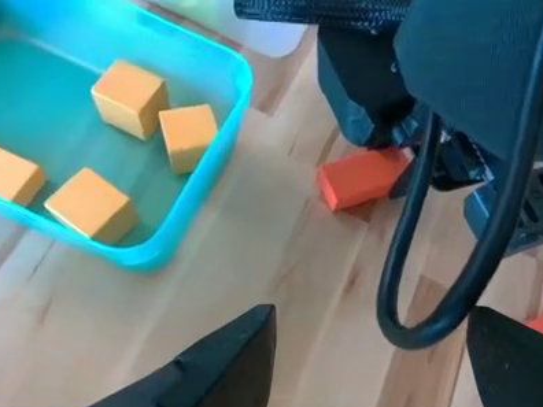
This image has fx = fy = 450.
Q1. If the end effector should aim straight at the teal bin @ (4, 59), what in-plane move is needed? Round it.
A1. 0.22 meters left, 0.07 meters up

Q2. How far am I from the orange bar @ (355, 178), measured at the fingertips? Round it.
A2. approximately 0.19 meters

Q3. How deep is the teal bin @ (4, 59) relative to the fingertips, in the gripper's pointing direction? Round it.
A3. approximately 0.21 meters

